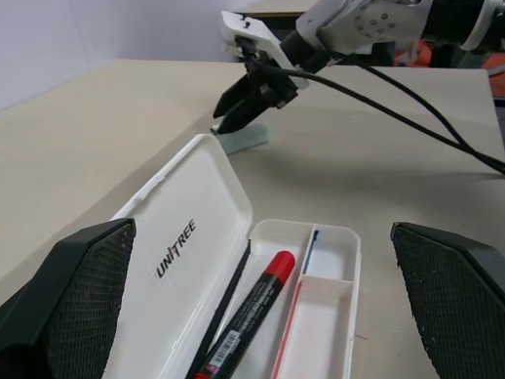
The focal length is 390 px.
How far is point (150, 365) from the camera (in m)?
0.200
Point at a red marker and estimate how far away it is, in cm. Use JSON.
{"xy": [222, 359], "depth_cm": 21.1}
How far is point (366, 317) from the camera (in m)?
0.245
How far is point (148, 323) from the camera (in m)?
0.206
